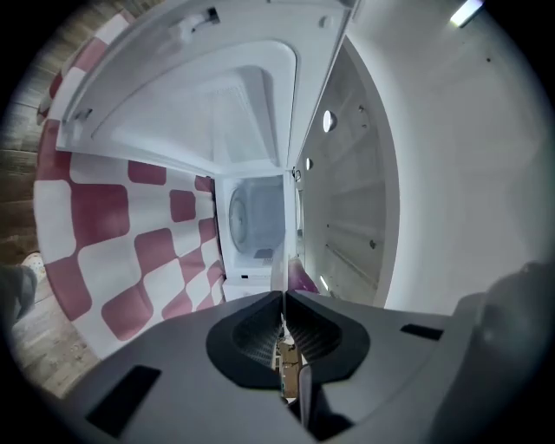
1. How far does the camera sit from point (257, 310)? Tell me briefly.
About 7.0 cm.
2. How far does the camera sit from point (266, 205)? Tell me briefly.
About 62.9 cm.
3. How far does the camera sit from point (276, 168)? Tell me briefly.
About 32.4 cm.
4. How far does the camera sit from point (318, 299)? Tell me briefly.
About 8.4 cm.
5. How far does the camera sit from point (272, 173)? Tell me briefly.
About 35.5 cm.
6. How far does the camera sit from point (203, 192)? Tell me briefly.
About 33.3 cm.
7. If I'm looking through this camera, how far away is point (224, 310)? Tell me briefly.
Roughly 7.0 cm.
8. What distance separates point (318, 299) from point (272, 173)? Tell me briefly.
About 33.9 cm.
